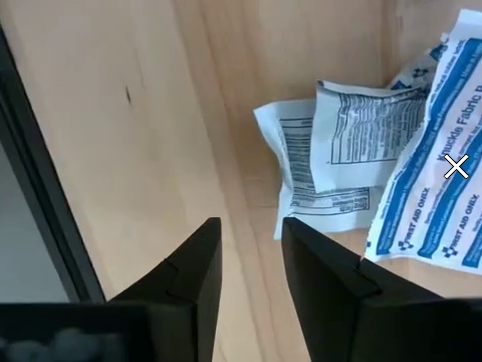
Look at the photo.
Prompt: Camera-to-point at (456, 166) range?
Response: 4.5 inches.

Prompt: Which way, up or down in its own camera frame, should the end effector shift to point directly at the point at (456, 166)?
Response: Up.

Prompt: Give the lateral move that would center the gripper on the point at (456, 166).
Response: 2.7 inches right.

